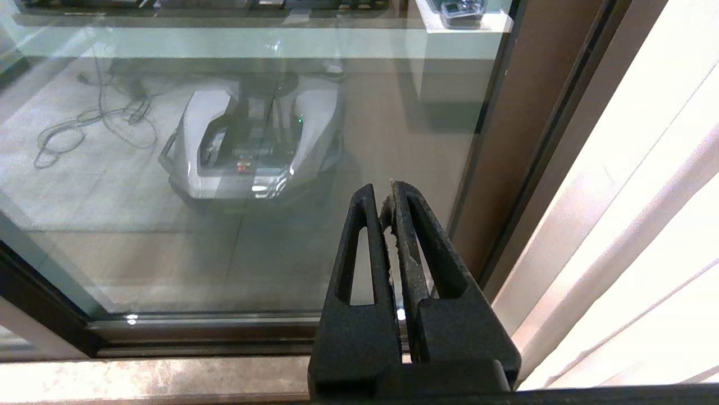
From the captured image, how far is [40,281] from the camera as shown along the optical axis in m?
0.820

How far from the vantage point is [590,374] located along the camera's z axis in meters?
0.542

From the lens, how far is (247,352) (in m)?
1.005

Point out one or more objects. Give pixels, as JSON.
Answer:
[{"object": "pale curtain", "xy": [635, 225]}, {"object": "floor track", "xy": [213, 332]}]
